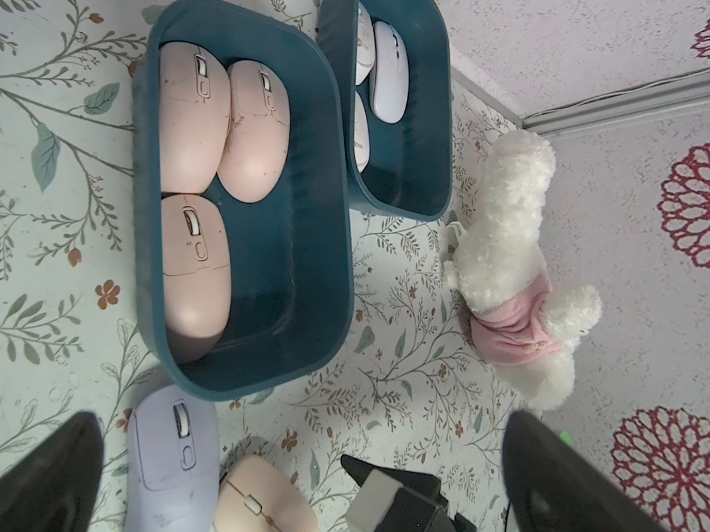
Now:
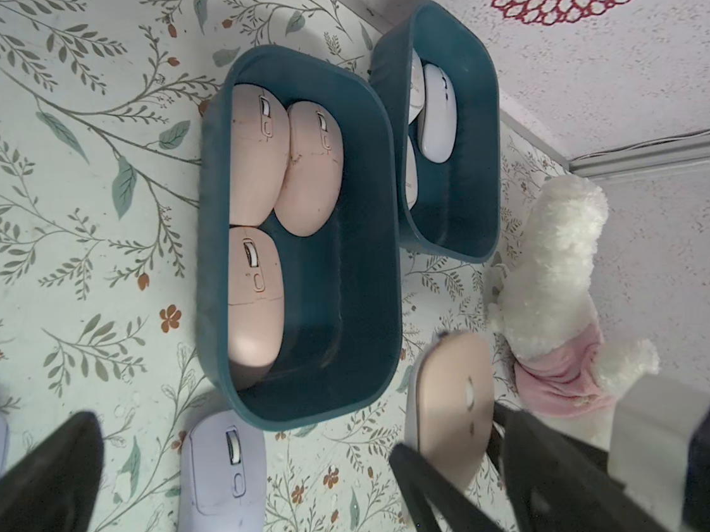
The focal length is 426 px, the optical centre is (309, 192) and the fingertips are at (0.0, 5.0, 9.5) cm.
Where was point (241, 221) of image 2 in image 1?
[180, 189]
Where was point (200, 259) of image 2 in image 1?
[137, 231]
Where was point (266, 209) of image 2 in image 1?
[208, 175]
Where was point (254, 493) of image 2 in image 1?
[204, 463]
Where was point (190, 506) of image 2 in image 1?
[137, 483]
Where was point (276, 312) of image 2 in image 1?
[223, 281]
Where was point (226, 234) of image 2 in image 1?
[158, 202]
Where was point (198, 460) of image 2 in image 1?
[144, 436]
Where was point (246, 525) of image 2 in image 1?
[197, 496]
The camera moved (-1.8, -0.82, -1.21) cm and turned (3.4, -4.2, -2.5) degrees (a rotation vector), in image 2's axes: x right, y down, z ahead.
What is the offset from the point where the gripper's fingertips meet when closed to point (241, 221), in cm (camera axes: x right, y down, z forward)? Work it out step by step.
Match in image 1: (180, 189)
Lens distortion: small
Without the rotation = (180, 189) rotated by (-3.4, 4.2, 2.5) degrees = (213, 209)
Parallax in x = 213 - 241 = -28 px
Pixels from centre = 213 - 309 = -96 px
Depth = (focal length · move right - pixels from centre · move ahead) / parallax = (426 · (-1.8) - (-96) · (-1.21)) / (-28) = (-766.8 - 116.16) / (-28) = -882.96 / (-28) = 31.5 cm
Right of the camera = (x - centre x) · depth / focal length = (241 - 309) · 31.5 / 426 = -5.0 cm
Down from the camera = (y - centre y) · depth / focal length = (221 - 192) · 31.5 / 426 = 2.1 cm
From the fingertips = (right, down, depth) - fingertips = (-5.0, 2.1, 31.5) - (0.0, 5.0, 9.5) = (-5.0, -2.9, 22.0) cm
If I closed now, would that point be between the fingertips? no
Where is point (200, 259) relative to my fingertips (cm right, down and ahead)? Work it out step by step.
Match in image 1: (137, 231)
Lens distortion: small
Without the rotation = (137, 231) rotated by (-3.4, 4.2, 2.5) degrees = (169, 249)
Parallax in x = 169 - 200 = -31 px
Pixels from centre = 169 - 309 = -140 px
Depth = (focal length · move right - pixels from centre · move ahead) / parallax = (426 · (-1.8) - (-140) · (-1.21)) / (-31) = (-766.8 - 169.4) / (-31) = -936.2 / (-31) = 30.2 cm
Right of the camera ≈ -7.7 cm
Down from the camera ≈ 4.5 cm
From the fingertips = (right, down, depth) - fingertips = (-7.7, 4.5, 30.2) - (0.0, 5.0, 9.5) = (-7.7, -0.5, 20.7) cm
If I closed now, would that point be between the fingertips? no
